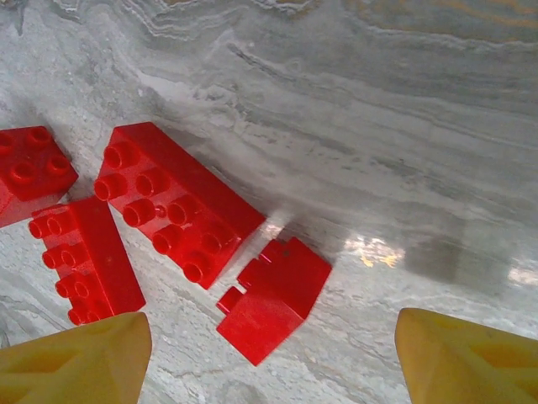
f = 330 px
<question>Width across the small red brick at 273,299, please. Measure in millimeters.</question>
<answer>24 mm</answer>
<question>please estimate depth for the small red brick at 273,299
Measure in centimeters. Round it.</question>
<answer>10 cm</answer>
